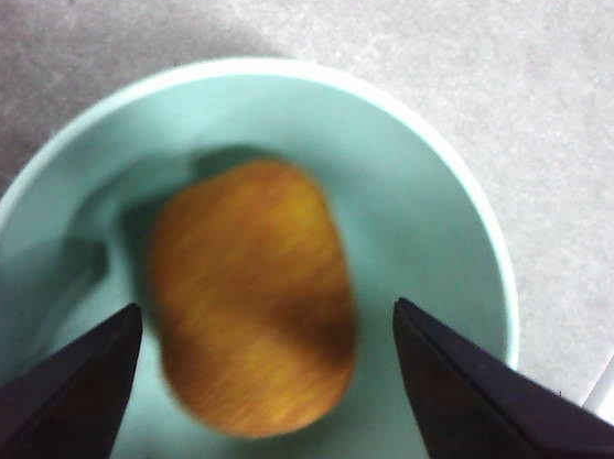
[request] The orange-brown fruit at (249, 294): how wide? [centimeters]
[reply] 5.0 cm
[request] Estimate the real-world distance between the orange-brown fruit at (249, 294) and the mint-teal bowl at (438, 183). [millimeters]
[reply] 53 mm
